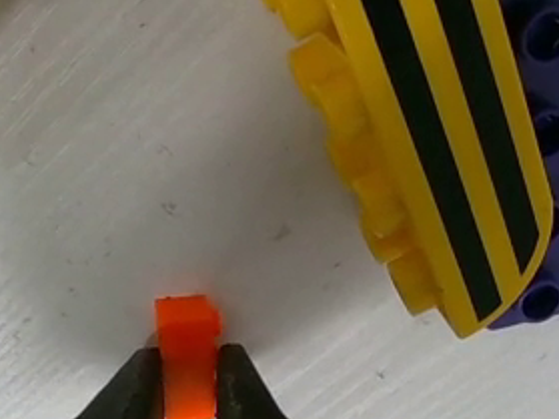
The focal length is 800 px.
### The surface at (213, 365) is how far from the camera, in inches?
5.6 in

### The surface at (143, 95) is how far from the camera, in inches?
4.9 in

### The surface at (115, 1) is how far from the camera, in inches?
4.7 in

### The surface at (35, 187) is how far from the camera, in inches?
5.0 in

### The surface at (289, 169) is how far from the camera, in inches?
5.4 in

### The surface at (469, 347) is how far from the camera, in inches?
6.4 in

